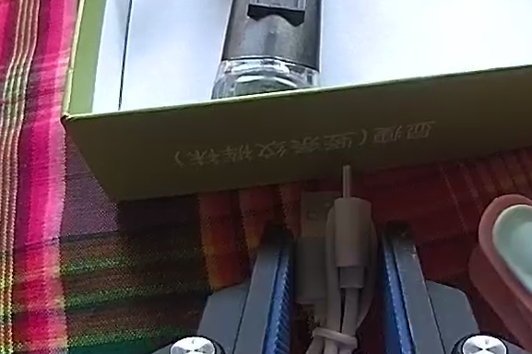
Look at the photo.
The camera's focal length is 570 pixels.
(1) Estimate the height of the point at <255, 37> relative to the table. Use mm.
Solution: Roughly 24 millimeters
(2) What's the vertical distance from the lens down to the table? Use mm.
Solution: Roughly 124 millimeters
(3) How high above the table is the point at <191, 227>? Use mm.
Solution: Roughly 0 millimeters
